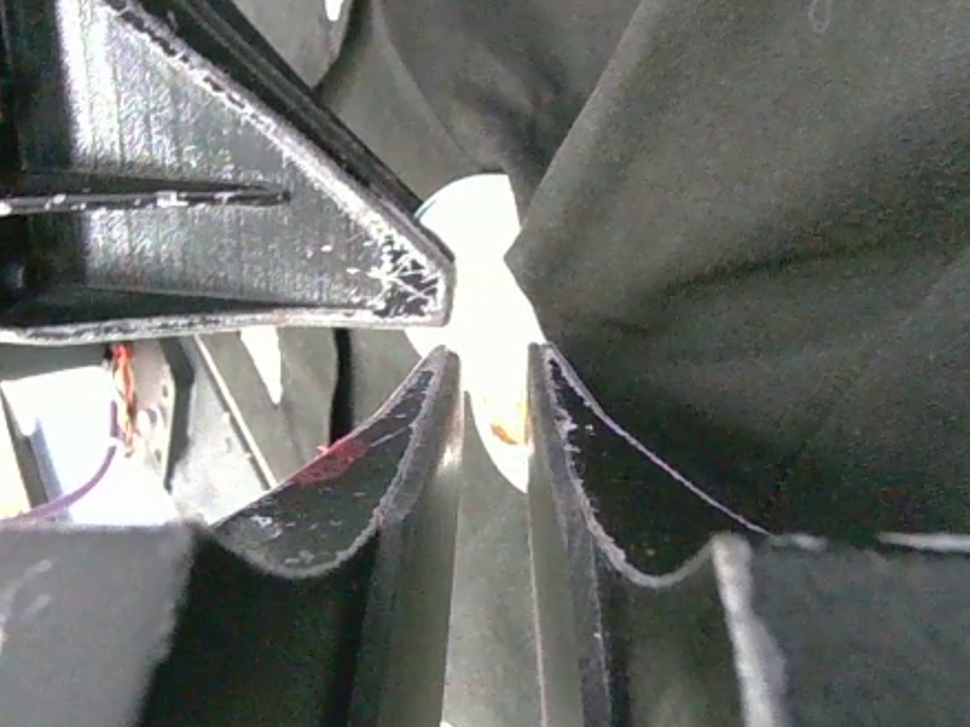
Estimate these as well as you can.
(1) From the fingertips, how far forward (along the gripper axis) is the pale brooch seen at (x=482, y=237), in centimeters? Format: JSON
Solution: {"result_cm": 2.2}
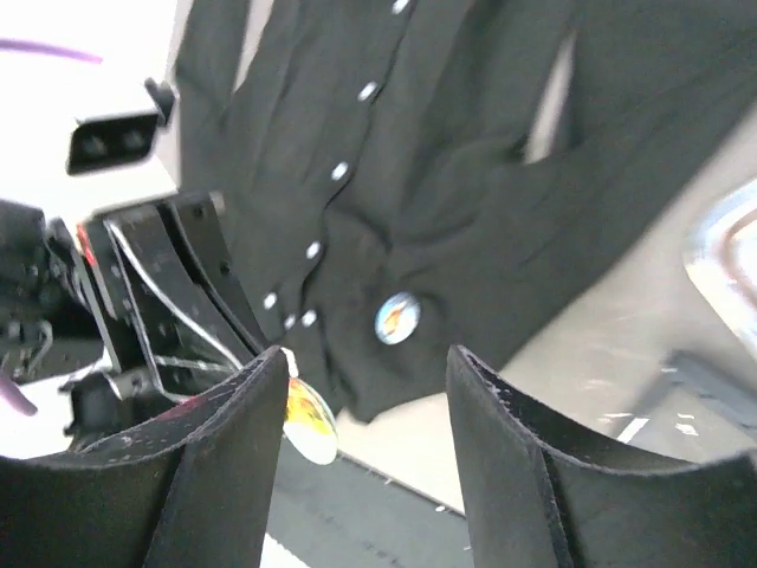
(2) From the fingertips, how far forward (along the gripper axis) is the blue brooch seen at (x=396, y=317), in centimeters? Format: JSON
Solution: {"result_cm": 15.7}
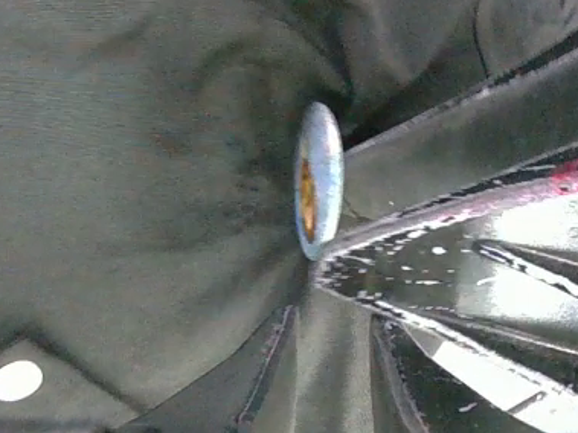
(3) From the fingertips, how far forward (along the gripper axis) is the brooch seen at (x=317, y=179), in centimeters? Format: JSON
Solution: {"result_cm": 3.5}
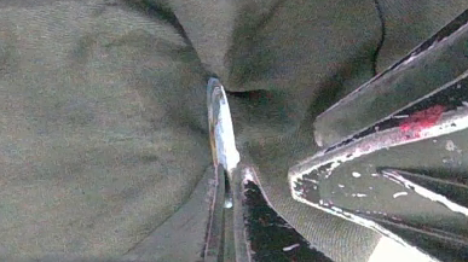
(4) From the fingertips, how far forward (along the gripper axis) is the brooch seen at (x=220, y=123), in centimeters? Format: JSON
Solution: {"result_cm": 1.7}
